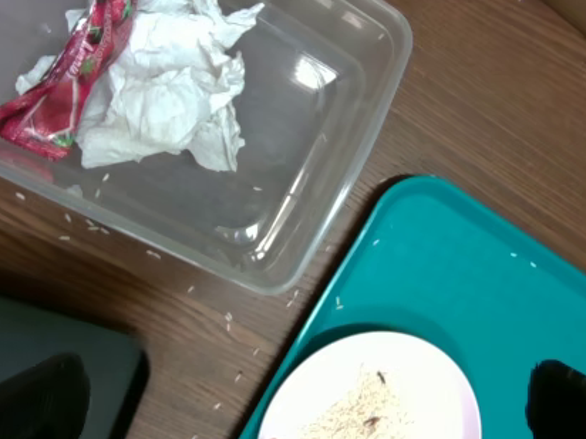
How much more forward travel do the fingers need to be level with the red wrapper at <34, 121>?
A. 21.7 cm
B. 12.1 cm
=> A
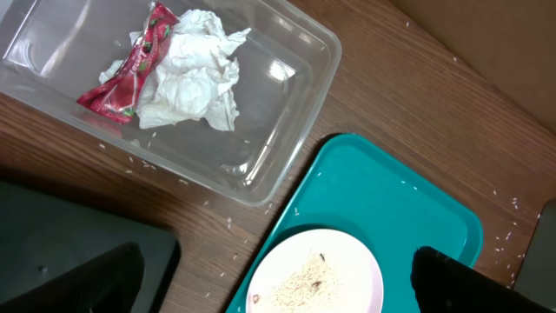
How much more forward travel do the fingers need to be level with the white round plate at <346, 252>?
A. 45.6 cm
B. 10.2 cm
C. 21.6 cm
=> C
